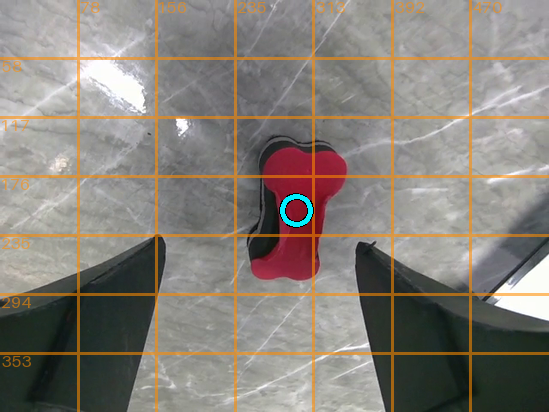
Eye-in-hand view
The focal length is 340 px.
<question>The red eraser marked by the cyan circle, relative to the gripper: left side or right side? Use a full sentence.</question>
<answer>With respect to the fingers, the red eraser marked by the cyan circle is located on the right.</answer>
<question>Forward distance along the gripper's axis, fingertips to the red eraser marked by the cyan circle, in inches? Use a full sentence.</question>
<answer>Looking down the gripper's axis, the fingertips are behind the red eraser marked by the cyan circle by 0.7 inches.</answer>
